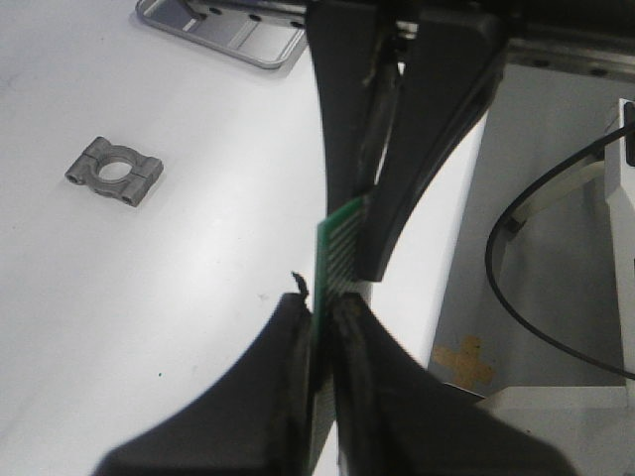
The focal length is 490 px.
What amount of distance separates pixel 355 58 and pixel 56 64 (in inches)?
14.29

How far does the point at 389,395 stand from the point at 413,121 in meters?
0.07

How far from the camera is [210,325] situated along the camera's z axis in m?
0.30

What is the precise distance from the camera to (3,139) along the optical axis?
35.4 centimetres

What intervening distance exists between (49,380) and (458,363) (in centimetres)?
98.3

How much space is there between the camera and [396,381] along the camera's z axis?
0.08 metres

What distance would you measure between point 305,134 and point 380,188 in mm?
275

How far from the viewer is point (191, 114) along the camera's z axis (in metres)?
0.39

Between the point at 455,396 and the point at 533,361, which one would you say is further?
the point at 533,361

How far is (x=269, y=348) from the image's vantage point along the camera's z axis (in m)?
0.09

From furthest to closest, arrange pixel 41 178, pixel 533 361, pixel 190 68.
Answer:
pixel 533 361
pixel 190 68
pixel 41 178

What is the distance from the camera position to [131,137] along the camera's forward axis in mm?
370

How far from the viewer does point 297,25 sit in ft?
0.53

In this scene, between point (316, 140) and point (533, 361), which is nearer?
point (316, 140)

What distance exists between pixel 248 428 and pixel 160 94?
1.241 feet

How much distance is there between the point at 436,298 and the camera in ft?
1.08

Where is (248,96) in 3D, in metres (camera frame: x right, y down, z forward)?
(-0.059, -0.100, 0.410)

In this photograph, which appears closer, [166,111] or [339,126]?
[339,126]

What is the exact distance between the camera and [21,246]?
31.2 cm

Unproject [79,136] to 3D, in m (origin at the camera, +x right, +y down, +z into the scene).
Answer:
(-0.177, -0.059, 0.364)

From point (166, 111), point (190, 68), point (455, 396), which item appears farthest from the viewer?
point (190, 68)

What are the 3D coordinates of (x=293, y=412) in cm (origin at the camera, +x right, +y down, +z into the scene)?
(-0.4, 3.0, 7.5)

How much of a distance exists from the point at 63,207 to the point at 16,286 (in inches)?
2.33
